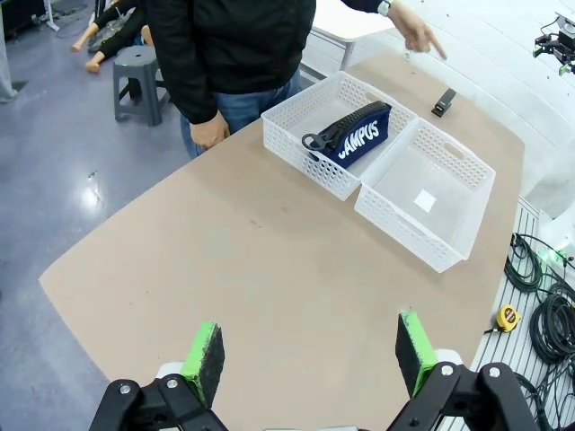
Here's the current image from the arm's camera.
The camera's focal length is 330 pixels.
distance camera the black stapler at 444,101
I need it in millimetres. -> About 792 mm
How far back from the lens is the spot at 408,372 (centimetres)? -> About 11.6 cm
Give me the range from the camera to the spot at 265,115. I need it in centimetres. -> About 55.5 cm
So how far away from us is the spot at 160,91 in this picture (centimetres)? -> About 203.5 cm
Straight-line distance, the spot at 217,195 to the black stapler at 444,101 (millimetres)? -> About 677 mm
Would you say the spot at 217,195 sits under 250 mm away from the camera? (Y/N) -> N
